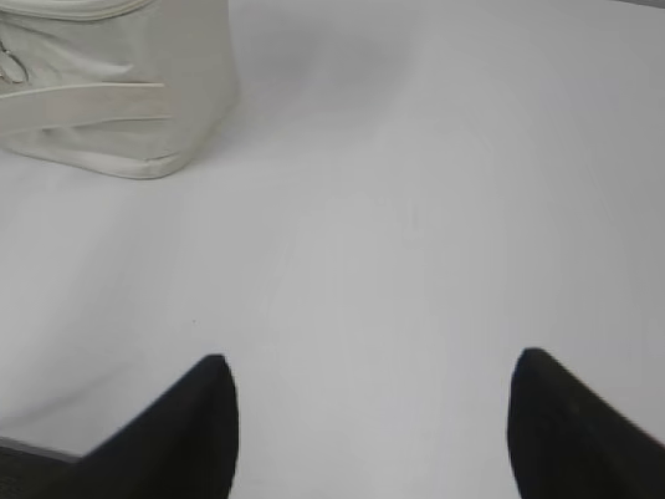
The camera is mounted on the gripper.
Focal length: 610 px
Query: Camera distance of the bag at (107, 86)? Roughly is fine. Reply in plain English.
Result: The bag at (107, 86) sits 37cm from the camera.
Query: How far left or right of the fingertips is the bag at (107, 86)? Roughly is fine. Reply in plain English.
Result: The TCP must translate sideways to align with the bag at (107, 86), by 16cm left.
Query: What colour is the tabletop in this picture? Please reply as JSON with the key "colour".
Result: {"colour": "white"}
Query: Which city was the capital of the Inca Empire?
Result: The capital of the Inca Empire was Cusco.
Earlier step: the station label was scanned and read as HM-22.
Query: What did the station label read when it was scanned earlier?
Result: The station label read HM-22.
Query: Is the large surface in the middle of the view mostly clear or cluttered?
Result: Mostly clear
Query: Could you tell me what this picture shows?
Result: A pale fabric bag or similar container sits at the upper left of a mostly empty white table, with two dark, blurry gripper fingers reaching in from the bottom.
